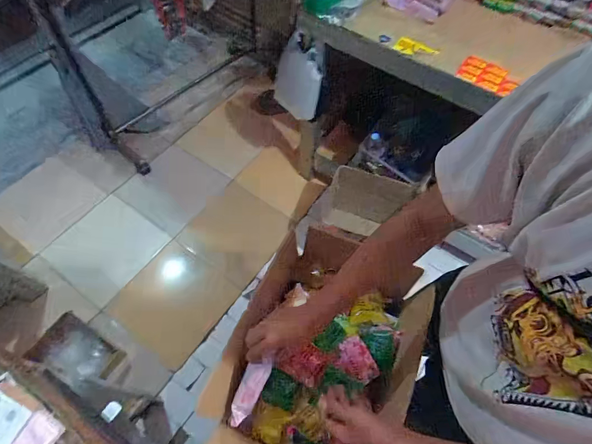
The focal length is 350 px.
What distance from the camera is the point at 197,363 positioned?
4.254 ft

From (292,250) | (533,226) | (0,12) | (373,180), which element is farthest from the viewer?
(0,12)

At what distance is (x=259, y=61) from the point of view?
207.6 centimetres

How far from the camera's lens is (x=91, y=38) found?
2066 millimetres

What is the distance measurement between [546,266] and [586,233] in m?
0.048

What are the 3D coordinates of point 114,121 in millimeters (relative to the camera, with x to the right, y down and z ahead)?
(-875, -484, 1667)

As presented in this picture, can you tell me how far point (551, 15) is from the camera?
1.077m

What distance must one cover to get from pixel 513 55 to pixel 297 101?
0.721m

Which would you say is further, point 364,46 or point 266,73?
point 266,73

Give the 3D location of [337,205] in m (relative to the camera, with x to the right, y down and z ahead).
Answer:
(0.193, -0.078, 1.618)

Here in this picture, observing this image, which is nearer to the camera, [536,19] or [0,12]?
[536,19]

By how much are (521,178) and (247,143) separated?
1.552 meters

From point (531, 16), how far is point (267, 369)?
1.288 m

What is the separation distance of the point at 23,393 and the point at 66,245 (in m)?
1.113

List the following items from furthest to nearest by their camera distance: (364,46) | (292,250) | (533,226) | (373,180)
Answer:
(373,180), (364,46), (292,250), (533,226)

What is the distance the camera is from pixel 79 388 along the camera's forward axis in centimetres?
119.3

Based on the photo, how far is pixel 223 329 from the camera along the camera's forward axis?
1.357 metres

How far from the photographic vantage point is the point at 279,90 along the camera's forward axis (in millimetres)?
1279

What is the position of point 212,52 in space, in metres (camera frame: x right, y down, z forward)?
(-0.540, -1.102, 2.256)

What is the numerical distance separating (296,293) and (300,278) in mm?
37

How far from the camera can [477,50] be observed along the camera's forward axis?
1.068 metres

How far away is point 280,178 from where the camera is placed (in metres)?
1.813

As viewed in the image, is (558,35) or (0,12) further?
(0,12)
